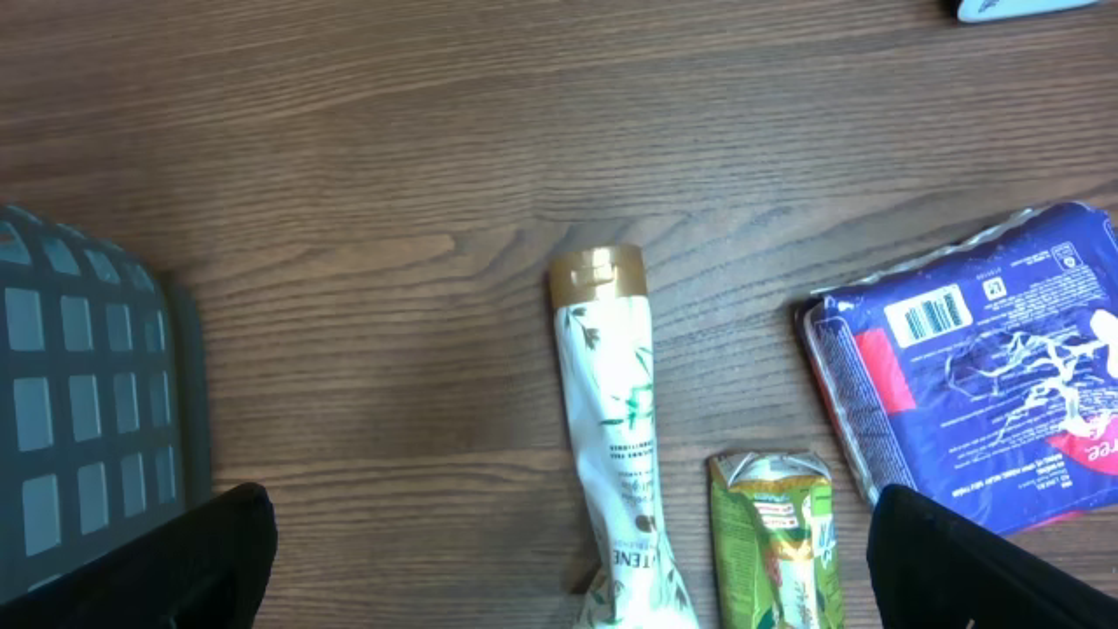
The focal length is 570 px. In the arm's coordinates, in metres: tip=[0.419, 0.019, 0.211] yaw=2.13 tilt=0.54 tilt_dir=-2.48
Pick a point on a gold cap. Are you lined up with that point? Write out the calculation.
Gold cap: at (596, 273)
Going straight down, the gripper lands at: (582, 419)
Gap right in the image ≈ 0.007 m
Gap up in the image ≈ 0.069 m
Image right, in the arm's axes = (cos(yaw), sin(yaw)) = (cos(2.13), sin(2.13)) = (-0.531, 0.848)
Image up, in the arm's axes = (-sin(yaw), cos(yaw)) = (-0.848, -0.531)
Move = gap right × image right + gap up × image up = 0.007 × (-0.531, 0.848) + 0.069 × (-0.848, -0.531) = (-0.062, -0.031) m
New position = tip + move = (0.419, 0.019) + (-0.062, -0.031) = (0.357, -0.012) m
Length of the move = √((-0.062)² + (-0.031)²) = 0.069 m
Lined up (within 0.02 m)? 0.069 ≥ 0.02, so no
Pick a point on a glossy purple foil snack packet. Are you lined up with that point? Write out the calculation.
Glossy purple foil snack packet: at (961, 343)
Going straight down, the gripper lands at: (582, 419)
Gap right in the image ≈ 0.164 m
Gap up in the image ≈ 0.036 m
Image right, in the arm's axes = (cos(yaw), sin(yaw)) = (cos(2.13), sin(2.13)) = (-0.531, 0.848)
Image up, in the arm's axes = (-sin(yaw), cos(yaw)) = (-0.848, -0.531)
Move = gap right × image right + gap up × image up = 0.164 × (-0.531, 0.848) + 0.036 × (-0.848, -0.531) = (-0.118, 0.120) m
New position = tip + move = (0.419, 0.019) + (-0.118, 0.120) = (0.301, 0.139) m
Length of the move = √((-0.118)² + 0.120²) = 0.168 m
Lined up (within 0.02 m)? 0.168 ≥ 0.02, so no
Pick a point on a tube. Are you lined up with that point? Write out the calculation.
Tube: at (638, 596)
Going straight down, the gripper lands at: (582, 419)
Gap right in the image ≈ 0.026 m
Gap up in the image ≈ -0.075 m
Image right, in the arm's axes = (cos(yaw), sin(yaw)) = (cos(2.13), sin(2.13)) = (-0.531, 0.848)
Image up, in the arm's axes = (-sin(yaw), cos(yaw)) = (-0.848, -0.531)
Move = gap right × image right + gap up × image up = 0.026 × (-0.531, 0.848) + (-0.075) × (-0.848, -0.531) = (0.050, 0.062) m
New position = tip + move = (0.419, 0.019) + (0.050, 0.062) = (0.469, 0.081) m
Length of the move = √(0.050² + 0.062²) = 0.080 m
Lined up (within 0.02 m)? 0.080 ≥ 0.02, so no
